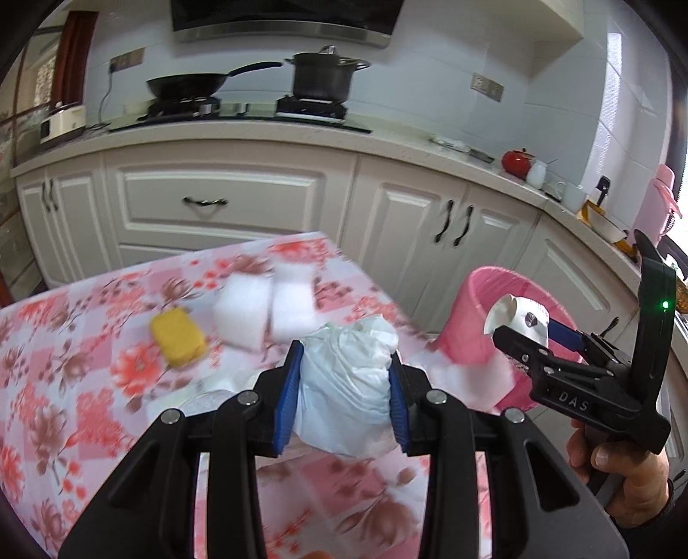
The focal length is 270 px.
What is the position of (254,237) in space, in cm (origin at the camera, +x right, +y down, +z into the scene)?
(-23.5, -12.1, 67.5)

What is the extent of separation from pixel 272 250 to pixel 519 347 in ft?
1.313

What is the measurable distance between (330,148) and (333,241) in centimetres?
24.7

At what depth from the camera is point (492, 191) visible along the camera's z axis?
606mm

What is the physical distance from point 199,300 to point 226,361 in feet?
0.363

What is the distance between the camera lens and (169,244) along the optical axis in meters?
0.661

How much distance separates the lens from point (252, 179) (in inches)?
22.65

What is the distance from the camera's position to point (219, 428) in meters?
0.061

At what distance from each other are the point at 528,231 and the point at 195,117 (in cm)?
102.0

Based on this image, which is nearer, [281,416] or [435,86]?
[281,416]

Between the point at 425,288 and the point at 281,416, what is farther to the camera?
the point at 425,288

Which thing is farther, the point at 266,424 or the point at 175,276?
the point at 175,276

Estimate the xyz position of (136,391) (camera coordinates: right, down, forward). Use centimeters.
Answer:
(-21.8, 11.5, 20.0)

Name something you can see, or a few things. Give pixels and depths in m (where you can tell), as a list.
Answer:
- crumpled white plastic bag (344, 387): 0.098 m
- floral table (64, 387)
- yellow sponge (178, 336): 0.238 m
- bin (478, 324): 0.300 m
- cup (516, 313): 0.174 m

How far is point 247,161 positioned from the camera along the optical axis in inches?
21.46

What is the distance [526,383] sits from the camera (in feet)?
0.841

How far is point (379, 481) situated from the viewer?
191 mm

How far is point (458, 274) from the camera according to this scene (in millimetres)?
786
